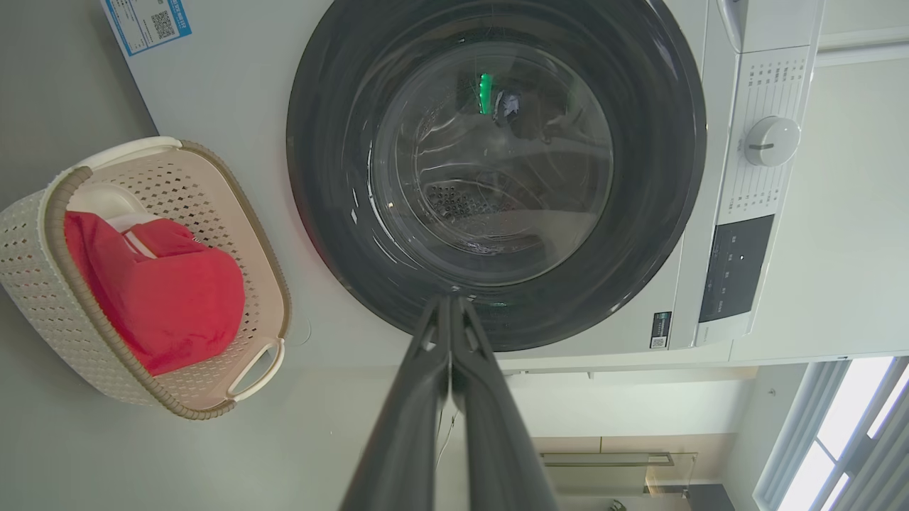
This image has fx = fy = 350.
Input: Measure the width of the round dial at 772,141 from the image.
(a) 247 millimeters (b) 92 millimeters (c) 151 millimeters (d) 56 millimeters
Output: (d) 56 millimeters
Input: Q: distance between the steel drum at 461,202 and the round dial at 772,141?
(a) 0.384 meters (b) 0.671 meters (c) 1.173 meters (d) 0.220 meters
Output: (a) 0.384 meters
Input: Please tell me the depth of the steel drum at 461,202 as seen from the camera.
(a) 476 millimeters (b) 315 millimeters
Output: (a) 476 millimeters
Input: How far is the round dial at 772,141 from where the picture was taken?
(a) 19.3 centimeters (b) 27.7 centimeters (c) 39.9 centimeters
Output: (c) 39.9 centimeters
